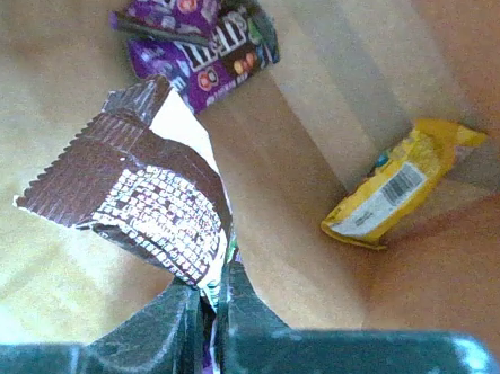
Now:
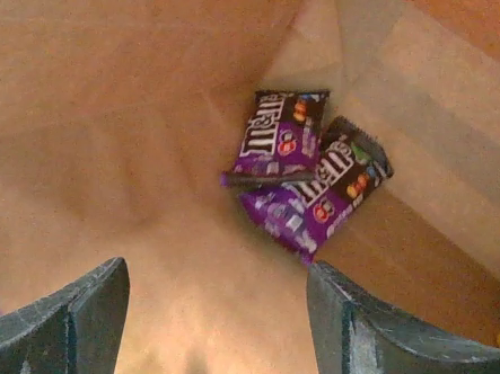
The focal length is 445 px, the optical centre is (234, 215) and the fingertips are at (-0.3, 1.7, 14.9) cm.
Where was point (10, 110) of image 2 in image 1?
out of view
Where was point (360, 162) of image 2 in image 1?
[252, 41]
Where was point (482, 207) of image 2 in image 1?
[342, 112]
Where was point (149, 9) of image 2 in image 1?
out of view
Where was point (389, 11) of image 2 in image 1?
out of view
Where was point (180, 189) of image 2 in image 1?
[64, 17]
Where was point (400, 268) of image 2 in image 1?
[261, 149]
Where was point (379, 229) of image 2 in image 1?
[254, 111]
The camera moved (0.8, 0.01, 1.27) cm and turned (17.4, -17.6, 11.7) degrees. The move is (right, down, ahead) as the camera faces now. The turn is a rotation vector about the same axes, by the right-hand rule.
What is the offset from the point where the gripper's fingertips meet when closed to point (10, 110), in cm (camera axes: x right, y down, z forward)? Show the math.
Same point in image 1: out of view, so can't triangulate
Estimated depth ≈ 17.7 cm
Right of the camera = (x - centre x) * depth / focal length = (10 - 234) * 17.7 / 445 = -8.9 cm
Down from the camera = (y - centre y) * depth / focal length = (110 - 215) * 17.7 / 445 = -4.2 cm
From the fingertips = (right, down, depth) - fingertips = (-8.9, -4.2, 17.7) - (-0.3, 1.7, 14.9) = (-8.6, -5.9, 2.8) cm
Would the fingertips close on that exact spot? no
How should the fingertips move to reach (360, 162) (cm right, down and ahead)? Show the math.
Same point in image 1: (252, 41)
Lens distortion: small
Without the rotation = (252, 41) rotated by (-17.4, 17.6, -11.7) degrees = (366, 166)
Disparity in x = 366 - 360 = 6 px, too small to triangulate
Estimated depth ≈ 31.6 cm
Right of the camera = (x - centre x) * depth / focal length = (360 - 234) * 31.6 / 445 = 8.9 cm
Down from the camera = (y - centre y) * depth / focal length = (162 - 215) * 31.6 / 445 = -3.8 cm
From the fingertips = (right, down, depth) - fingertips = (8.9, -3.8, 31.6) - (-0.3, 1.7, 14.9) = (9.2, -5.5, 16.7) cm
Would the fingertips close on that exact spot? no
